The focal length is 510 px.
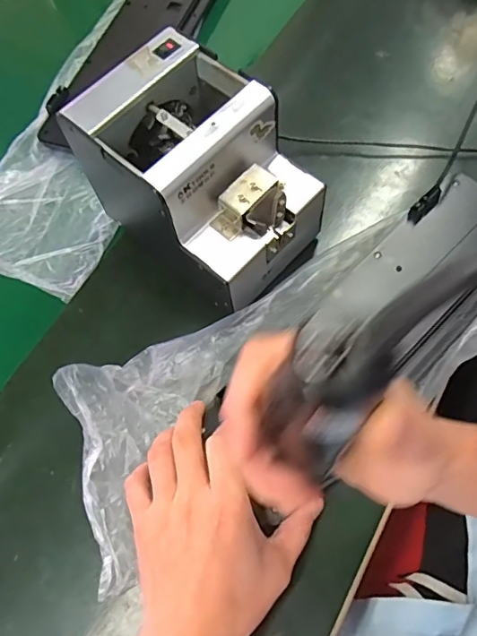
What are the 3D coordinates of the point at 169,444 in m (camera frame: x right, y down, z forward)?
(-0.052, 0.096, 0.382)

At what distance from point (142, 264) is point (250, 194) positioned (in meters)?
0.145

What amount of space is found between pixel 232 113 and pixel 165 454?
10.31 inches

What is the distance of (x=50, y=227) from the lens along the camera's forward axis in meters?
0.536

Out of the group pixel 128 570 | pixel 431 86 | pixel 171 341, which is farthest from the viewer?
pixel 431 86

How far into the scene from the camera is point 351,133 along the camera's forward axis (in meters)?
0.551

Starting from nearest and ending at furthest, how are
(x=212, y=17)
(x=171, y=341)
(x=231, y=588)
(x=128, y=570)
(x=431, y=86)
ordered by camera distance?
(x=231, y=588)
(x=128, y=570)
(x=171, y=341)
(x=431, y=86)
(x=212, y=17)

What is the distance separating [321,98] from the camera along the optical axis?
1.891 ft

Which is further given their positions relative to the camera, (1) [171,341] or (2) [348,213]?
(2) [348,213]

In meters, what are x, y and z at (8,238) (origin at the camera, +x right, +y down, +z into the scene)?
(-0.241, -0.083, 0.531)

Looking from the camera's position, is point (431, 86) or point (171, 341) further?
point (431, 86)

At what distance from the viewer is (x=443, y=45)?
2.047 feet

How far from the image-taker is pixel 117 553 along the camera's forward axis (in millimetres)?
386

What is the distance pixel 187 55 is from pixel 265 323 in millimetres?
231

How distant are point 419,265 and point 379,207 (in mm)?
98

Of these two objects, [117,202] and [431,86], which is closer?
[117,202]

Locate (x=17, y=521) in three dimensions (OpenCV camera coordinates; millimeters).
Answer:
(-181, 167, 416)

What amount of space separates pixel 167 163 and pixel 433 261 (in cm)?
25.4

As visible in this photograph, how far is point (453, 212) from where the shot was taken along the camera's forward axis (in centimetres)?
48.4

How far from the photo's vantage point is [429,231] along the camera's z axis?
1.569ft

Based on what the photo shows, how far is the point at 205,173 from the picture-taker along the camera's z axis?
386 mm

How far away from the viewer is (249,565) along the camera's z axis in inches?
13.30

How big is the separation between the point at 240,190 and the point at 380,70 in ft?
1.023
